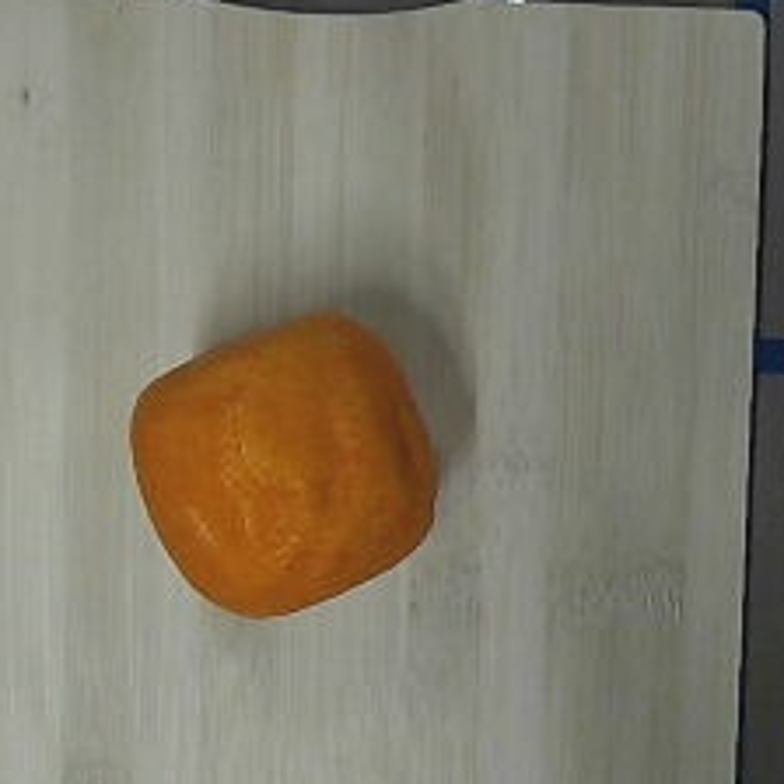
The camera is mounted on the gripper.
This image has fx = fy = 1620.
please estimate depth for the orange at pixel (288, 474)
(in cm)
38.2 cm
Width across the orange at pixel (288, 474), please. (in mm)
69 mm
